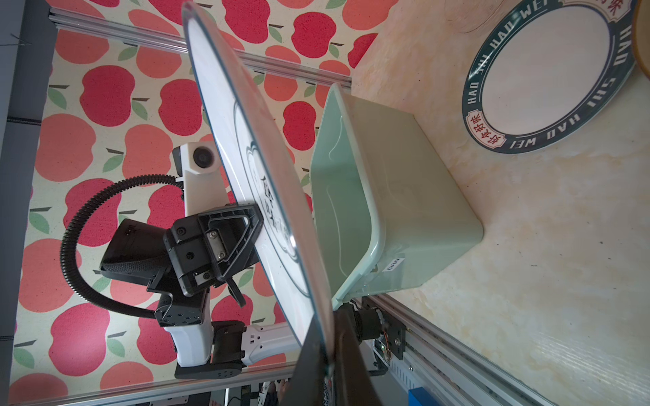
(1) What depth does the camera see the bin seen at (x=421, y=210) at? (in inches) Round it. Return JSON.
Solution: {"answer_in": 12}
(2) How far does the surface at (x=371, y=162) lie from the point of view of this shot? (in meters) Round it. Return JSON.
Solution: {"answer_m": 0.33}
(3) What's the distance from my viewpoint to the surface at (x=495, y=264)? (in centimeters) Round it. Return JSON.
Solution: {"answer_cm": 32}
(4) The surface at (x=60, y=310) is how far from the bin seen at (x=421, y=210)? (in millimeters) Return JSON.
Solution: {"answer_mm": 986}
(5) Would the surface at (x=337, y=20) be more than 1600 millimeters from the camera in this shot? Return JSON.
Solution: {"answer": false}
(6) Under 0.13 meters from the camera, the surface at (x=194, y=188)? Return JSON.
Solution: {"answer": false}
